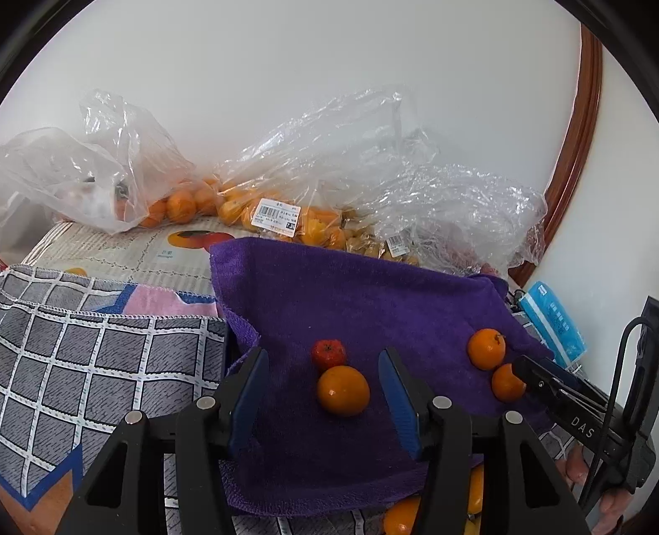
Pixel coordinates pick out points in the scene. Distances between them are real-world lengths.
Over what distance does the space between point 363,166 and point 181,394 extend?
0.326 metres

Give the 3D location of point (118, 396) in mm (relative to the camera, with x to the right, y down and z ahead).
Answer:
(-128, 76, 101)

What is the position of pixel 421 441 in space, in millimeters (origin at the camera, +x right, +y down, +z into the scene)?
(28, 52, 61)

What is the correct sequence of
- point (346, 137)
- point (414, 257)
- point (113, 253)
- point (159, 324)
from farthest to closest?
1. point (414, 257)
2. point (346, 137)
3. point (113, 253)
4. point (159, 324)

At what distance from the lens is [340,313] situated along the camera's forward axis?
227mm

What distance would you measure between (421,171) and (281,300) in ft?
0.835

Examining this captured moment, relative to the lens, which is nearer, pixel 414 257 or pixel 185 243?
pixel 185 243

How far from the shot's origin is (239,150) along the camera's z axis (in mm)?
328

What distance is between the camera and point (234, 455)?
5.7cm

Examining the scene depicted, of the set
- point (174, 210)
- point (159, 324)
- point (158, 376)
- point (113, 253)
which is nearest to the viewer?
point (158, 376)

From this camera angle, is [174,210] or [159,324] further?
[174,210]

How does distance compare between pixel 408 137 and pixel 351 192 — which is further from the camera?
pixel 408 137

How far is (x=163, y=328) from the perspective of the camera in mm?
155

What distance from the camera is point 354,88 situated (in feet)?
1.024

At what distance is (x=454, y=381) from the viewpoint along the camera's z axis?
19.4 cm

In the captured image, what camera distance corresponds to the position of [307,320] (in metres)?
0.208

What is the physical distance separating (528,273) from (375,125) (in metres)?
0.591

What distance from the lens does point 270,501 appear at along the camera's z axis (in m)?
0.068

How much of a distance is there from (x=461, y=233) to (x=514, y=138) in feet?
1.044

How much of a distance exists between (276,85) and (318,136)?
11.2 centimetres

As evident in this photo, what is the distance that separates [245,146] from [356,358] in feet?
1.033

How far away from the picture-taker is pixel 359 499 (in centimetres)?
7.9

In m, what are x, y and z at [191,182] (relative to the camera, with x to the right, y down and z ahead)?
(-0.180, -0.116, 0.291)
